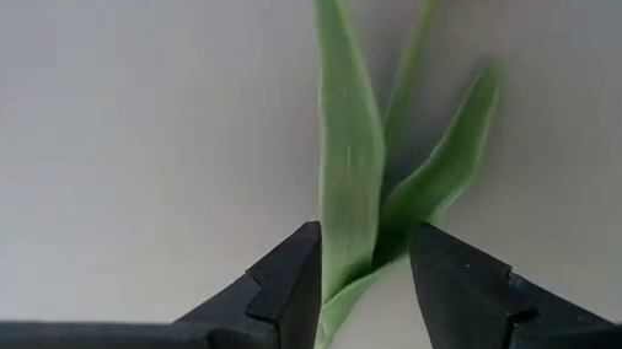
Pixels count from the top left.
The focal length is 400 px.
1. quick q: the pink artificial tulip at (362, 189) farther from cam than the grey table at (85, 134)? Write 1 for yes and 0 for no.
0
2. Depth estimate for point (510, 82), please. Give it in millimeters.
102 mm
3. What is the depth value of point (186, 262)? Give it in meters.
0.145 m
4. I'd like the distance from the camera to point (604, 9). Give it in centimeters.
9.3 cm
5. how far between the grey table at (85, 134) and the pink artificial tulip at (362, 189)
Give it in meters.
0.096 m
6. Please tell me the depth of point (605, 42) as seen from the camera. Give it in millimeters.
95 mm
